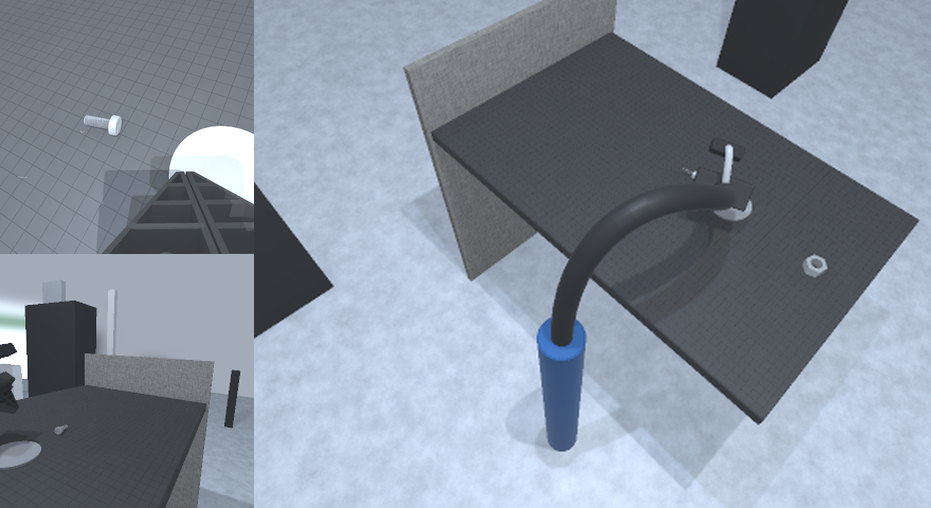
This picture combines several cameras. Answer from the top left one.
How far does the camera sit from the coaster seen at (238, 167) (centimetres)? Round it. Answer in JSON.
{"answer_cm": 17}
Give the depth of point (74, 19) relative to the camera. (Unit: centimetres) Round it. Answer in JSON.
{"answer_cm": 30}
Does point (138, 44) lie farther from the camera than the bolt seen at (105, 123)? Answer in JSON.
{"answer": true}
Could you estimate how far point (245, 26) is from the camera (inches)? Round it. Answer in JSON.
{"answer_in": 10}
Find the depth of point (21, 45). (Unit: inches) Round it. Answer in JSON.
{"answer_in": 11}
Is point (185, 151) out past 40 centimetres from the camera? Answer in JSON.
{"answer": false}
